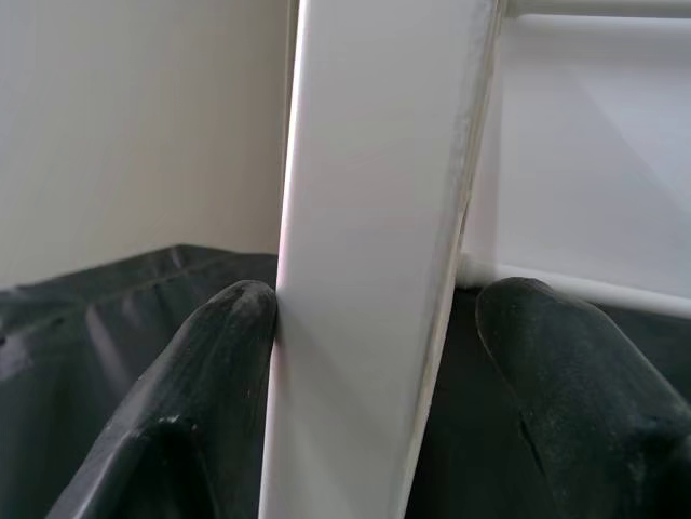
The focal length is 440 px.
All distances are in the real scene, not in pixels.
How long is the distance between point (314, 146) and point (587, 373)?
0.061 meters

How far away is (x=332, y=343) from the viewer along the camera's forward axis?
0.306 ft

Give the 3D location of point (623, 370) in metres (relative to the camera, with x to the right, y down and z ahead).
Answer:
(0.040, 0.017, 0.061)

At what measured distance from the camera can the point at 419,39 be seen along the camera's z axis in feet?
0.252

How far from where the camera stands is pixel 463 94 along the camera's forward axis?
0.255 ft

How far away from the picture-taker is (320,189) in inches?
3.45

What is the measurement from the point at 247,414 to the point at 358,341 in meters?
0.028

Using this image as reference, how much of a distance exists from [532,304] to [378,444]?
45 mm

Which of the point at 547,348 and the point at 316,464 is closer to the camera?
the point at 547,348

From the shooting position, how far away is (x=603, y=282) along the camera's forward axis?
558 mm

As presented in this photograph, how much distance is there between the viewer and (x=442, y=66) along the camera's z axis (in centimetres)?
7.7

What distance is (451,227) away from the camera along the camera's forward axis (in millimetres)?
84

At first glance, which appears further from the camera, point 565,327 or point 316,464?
point 316,464

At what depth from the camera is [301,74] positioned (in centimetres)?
8.4

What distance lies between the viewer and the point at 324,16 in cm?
8.1

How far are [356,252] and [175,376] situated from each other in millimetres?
41

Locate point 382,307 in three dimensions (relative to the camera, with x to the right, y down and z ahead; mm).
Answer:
(8, 11, 89)

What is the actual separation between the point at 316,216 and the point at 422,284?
0.082 ft

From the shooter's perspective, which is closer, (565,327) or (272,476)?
(565,327)

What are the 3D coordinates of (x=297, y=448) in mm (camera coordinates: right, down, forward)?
(-10, 45, 101)

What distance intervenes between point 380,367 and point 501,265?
21.10 inches
